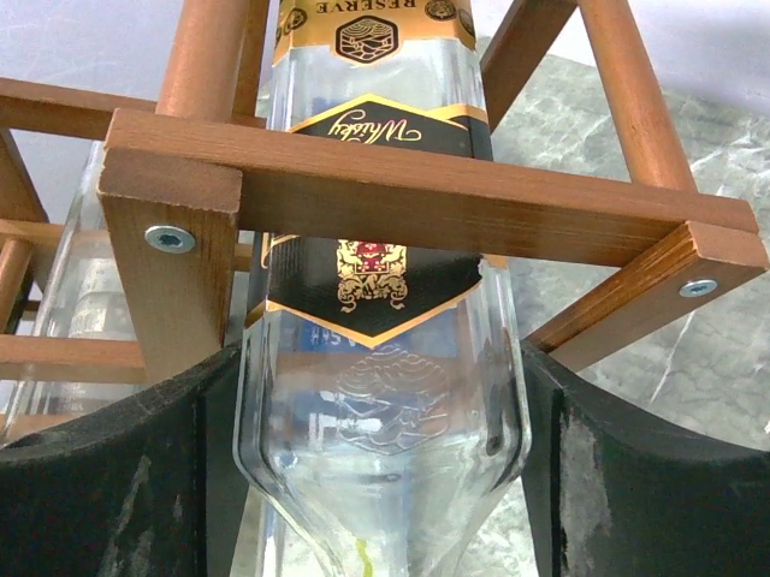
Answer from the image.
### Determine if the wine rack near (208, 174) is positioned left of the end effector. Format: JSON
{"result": true}

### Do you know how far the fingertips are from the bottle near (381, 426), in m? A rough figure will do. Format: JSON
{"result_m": 0.04}

